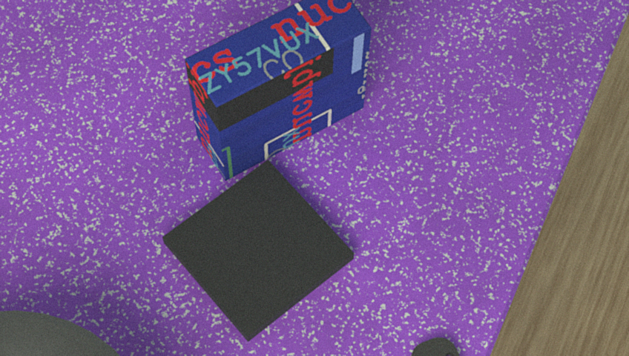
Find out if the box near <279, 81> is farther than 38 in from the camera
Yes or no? no
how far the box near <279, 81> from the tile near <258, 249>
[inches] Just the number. 3.3
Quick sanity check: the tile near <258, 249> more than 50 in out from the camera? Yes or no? no
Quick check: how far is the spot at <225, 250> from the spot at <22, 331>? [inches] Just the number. 4.0
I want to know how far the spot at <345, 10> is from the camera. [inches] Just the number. 21.8
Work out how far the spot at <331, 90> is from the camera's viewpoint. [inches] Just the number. 22.9
